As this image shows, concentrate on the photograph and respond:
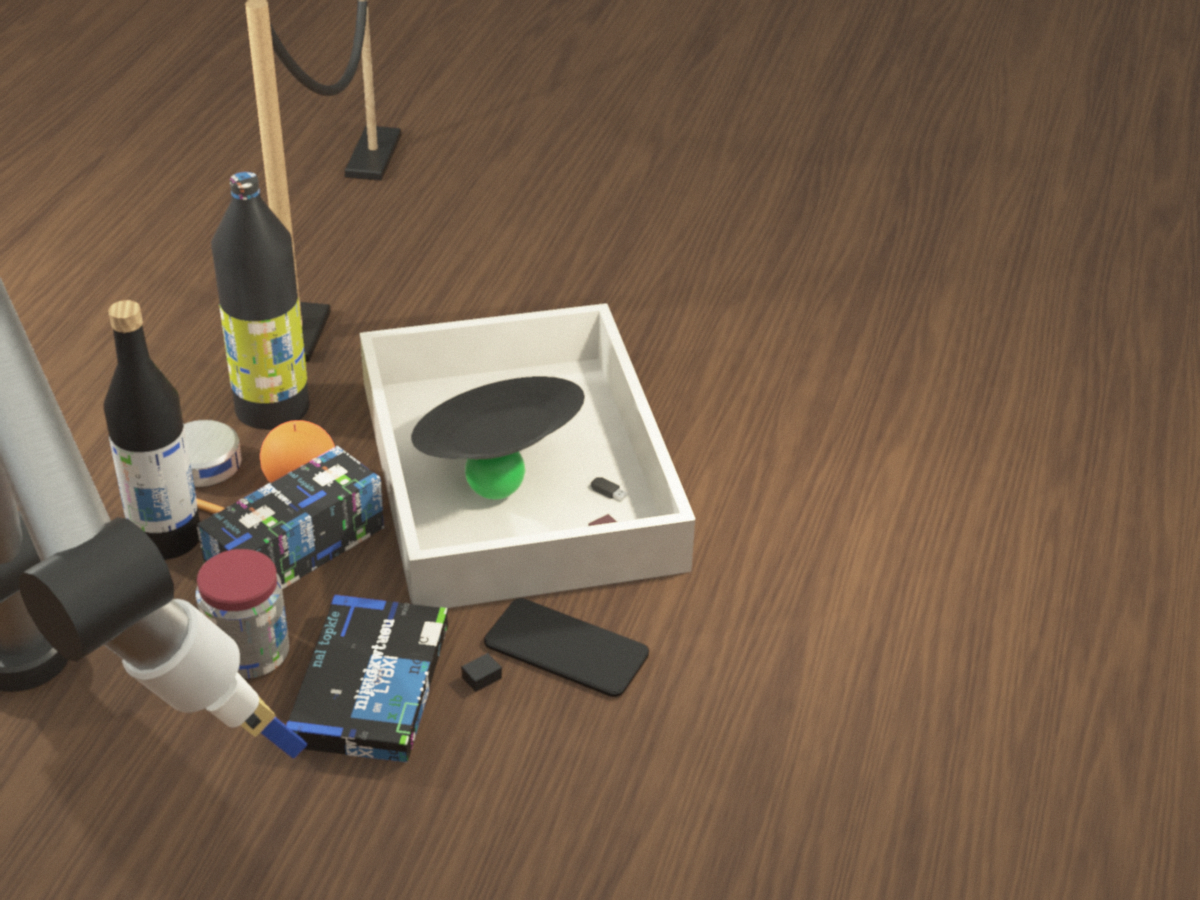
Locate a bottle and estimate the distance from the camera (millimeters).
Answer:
(259,310), 1972 millimeters

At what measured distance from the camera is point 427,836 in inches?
64.22

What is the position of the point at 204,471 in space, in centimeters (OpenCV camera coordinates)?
(-44.0, 2.4, 198.0)

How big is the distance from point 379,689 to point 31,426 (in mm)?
562

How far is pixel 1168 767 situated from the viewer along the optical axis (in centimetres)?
171.1

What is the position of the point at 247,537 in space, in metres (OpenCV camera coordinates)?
(-0.362, 0.090, 1.827)

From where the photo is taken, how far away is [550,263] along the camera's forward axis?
2359mm

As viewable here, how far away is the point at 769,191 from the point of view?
8.235 ft

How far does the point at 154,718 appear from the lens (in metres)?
1.734

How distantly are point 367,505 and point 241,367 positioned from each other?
0.250 metres

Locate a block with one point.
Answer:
(481,672)

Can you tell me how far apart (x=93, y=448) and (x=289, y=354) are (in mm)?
253

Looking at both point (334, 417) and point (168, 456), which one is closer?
point (168, 456)

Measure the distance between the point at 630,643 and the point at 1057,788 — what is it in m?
0.440

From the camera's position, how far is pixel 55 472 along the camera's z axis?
1.249m

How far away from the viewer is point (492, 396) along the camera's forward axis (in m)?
2.042

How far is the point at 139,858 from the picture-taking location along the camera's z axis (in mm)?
1606

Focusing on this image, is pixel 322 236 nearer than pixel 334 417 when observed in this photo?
No
